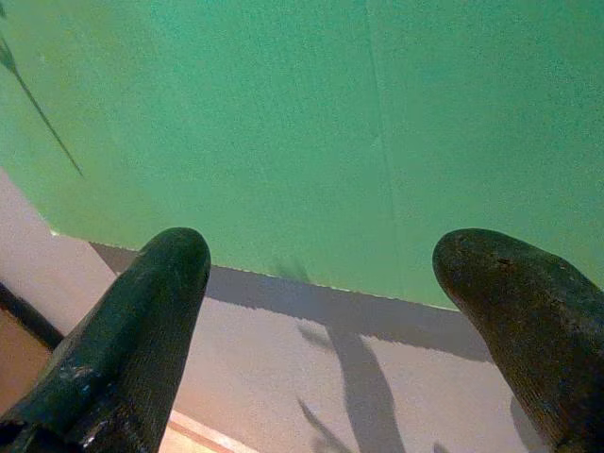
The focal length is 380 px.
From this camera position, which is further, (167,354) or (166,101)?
(166,101)

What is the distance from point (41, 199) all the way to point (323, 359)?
0.265 m

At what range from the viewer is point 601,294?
0.066 metres

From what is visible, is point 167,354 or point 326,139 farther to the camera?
point 326,139

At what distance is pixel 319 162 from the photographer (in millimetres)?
168

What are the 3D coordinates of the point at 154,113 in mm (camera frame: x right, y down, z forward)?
(-75, -56, 190)

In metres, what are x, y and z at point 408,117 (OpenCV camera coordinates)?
(0.038, -0.039, 0.138)

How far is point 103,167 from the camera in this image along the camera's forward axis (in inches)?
9.30

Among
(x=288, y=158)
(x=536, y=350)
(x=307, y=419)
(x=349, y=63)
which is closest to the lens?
(x=536, y=350)

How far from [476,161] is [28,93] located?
24.6 cm

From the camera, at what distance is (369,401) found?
0.337m

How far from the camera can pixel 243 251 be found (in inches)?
9.13

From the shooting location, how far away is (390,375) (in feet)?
0.955

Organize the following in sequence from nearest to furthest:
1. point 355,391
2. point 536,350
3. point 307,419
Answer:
point 536,350 → point 355,391 → point 307,419

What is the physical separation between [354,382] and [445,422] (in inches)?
3.04

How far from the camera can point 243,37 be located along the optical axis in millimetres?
146

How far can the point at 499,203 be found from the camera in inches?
5.61

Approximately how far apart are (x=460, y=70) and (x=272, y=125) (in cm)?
7.9

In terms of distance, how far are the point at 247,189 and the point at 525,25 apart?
0.442 feet

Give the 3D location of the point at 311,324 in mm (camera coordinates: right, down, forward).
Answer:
(7, 75, 287)

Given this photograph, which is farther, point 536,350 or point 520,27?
point 520,27

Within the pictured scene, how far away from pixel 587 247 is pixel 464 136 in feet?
0.202

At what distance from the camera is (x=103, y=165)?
0.235 metres
